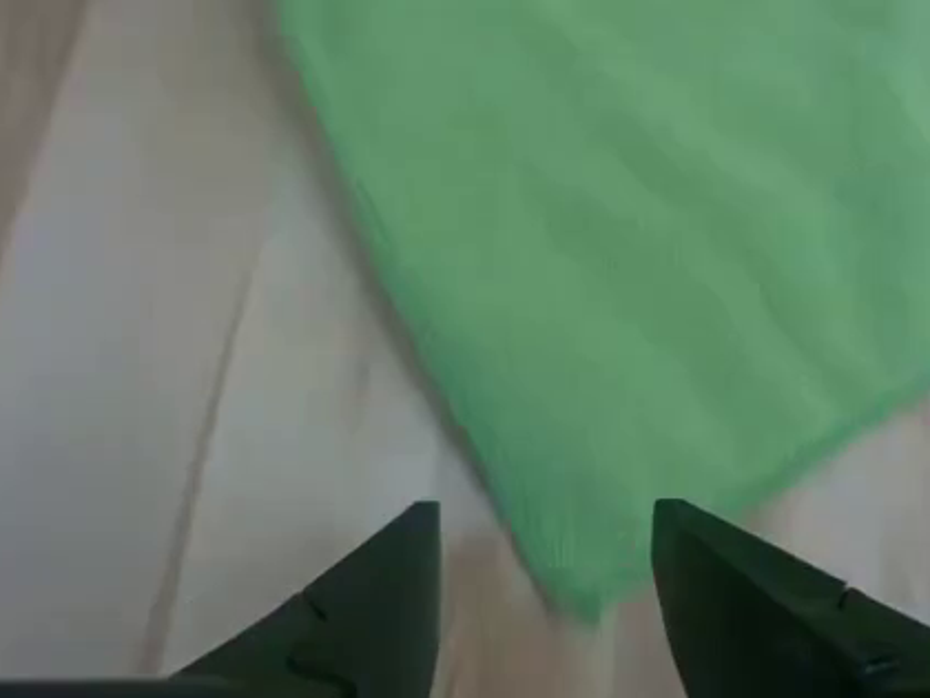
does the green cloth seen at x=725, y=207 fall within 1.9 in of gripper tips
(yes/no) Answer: No
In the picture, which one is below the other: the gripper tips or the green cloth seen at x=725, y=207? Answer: The gripper tips
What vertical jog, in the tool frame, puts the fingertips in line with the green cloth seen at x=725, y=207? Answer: 1.5 in up
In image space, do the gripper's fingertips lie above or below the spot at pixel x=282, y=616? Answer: Above
